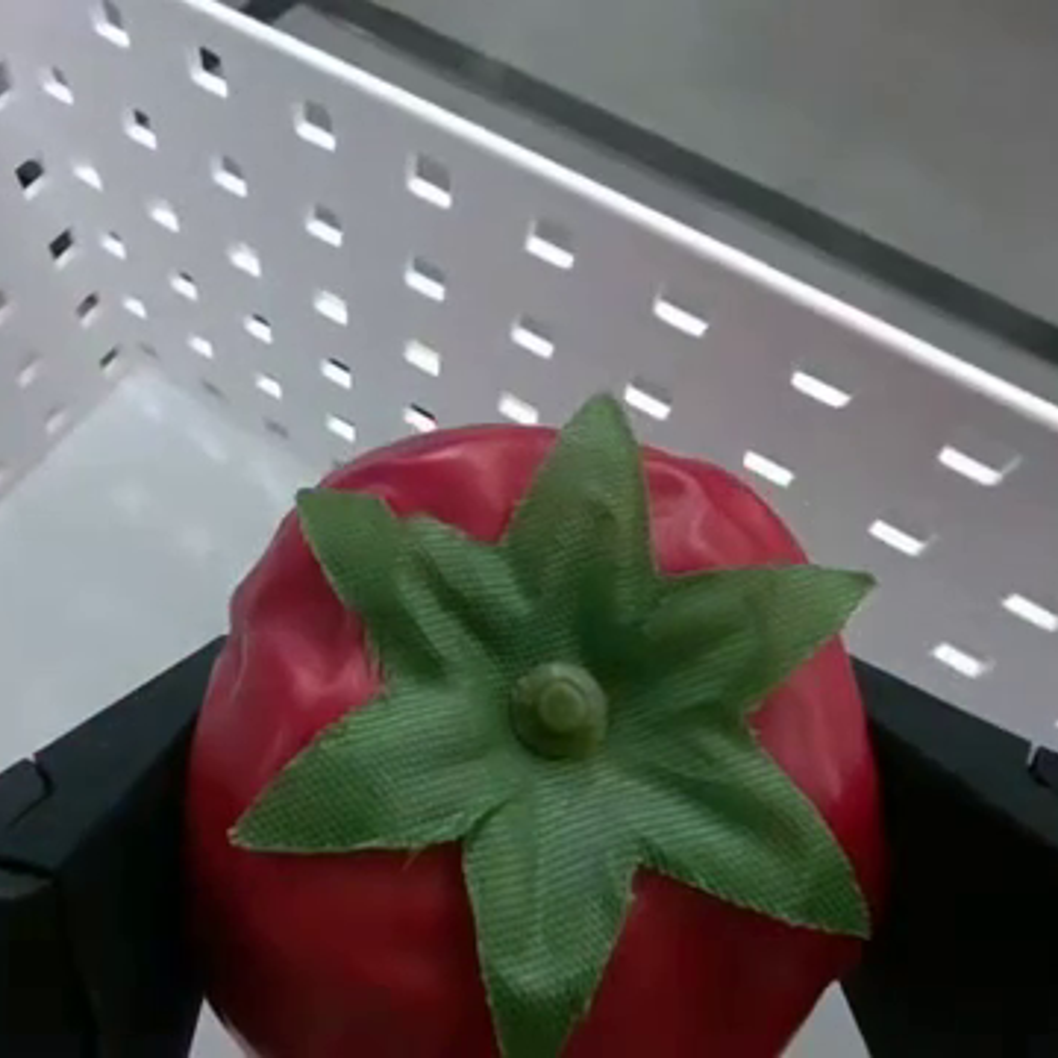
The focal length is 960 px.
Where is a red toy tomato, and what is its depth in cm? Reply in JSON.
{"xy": [357, 965], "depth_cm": 6.6}
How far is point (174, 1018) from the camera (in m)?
0.08
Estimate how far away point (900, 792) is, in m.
0.08
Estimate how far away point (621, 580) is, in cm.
7.1
